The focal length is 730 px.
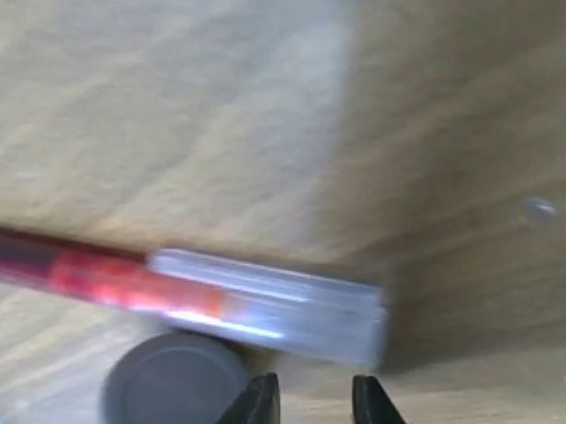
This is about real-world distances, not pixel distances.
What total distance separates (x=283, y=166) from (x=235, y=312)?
0.119ft

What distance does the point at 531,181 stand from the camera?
96 millimetres

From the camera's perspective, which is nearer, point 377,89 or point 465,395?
point 377,89

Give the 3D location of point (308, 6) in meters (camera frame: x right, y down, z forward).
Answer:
(0.003, -0.024, 0.089)

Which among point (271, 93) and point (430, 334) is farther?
point (430, 334)

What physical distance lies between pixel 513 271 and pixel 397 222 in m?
0.020

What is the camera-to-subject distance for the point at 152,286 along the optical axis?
0.459ft

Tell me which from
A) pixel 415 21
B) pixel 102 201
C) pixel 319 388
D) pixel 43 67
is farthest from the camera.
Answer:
pixel 319 388

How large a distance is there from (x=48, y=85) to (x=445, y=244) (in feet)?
0.215

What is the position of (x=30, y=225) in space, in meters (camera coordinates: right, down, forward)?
(-0.050, 0.003, 0.150)

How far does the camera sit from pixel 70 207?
0.460 ft

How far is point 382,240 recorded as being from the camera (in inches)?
4.55

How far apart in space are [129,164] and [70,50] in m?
0.022

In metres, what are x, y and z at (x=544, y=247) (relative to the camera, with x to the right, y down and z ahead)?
(0.039, 0.005, 0.104)

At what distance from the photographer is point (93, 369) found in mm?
198

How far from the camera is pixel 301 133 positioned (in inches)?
4.13

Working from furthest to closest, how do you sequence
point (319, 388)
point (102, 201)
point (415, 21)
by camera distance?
point (319, 388) → point (102, 201) → point (415, 21)

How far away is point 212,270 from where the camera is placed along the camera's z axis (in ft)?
0.445

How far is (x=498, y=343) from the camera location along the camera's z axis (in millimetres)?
125

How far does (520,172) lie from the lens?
9.6 cm

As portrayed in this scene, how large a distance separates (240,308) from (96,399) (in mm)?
100

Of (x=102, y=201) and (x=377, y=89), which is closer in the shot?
(x=377, y=89)

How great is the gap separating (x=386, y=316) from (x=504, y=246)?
31mm
